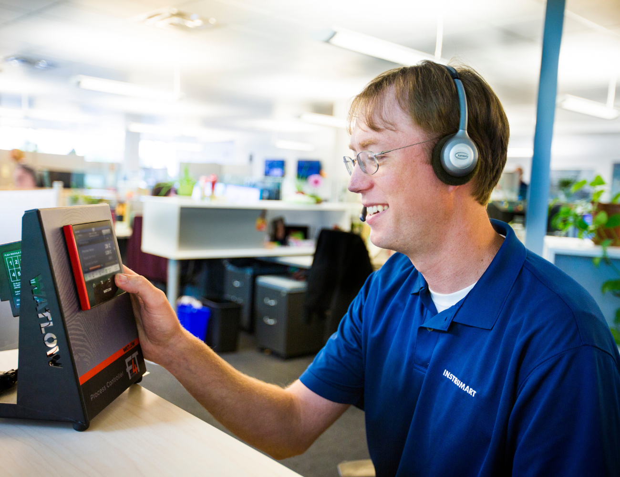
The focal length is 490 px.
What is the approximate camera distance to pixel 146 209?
12.6 ft

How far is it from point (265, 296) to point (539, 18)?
3.01 m

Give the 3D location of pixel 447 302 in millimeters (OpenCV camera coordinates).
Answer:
(247, 115, 875)

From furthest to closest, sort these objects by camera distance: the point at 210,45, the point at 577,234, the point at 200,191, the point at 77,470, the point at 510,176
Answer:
the point at 510,176 > the point at 210,45 > the point at 200,191 > the point at 577,234 > the point at 77,470

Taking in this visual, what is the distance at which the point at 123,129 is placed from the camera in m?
11.2

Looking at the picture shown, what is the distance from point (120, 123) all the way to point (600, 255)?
11.0 meters

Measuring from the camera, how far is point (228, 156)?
46.9ft

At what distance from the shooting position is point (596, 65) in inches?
198

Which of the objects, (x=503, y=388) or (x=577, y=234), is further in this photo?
(x=577, y=234)

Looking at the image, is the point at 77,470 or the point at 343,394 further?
the point at 343,394

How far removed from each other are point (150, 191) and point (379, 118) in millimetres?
6708

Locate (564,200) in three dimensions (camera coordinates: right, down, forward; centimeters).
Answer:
(410, -61, 782)

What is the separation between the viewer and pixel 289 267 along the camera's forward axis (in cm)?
436

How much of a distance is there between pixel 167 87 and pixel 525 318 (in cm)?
768

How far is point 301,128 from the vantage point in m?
10.9

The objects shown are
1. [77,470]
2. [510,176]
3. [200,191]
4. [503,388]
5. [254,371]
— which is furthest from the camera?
[510,176]

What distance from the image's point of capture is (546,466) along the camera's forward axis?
627mm

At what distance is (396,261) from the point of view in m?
1.08

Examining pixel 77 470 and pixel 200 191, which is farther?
pixel 200 191

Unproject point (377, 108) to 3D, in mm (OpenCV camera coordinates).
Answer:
(125, -239, 892)

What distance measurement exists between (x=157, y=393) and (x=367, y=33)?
4.32 meters

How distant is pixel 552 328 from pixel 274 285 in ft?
9.65

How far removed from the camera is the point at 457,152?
0.82m
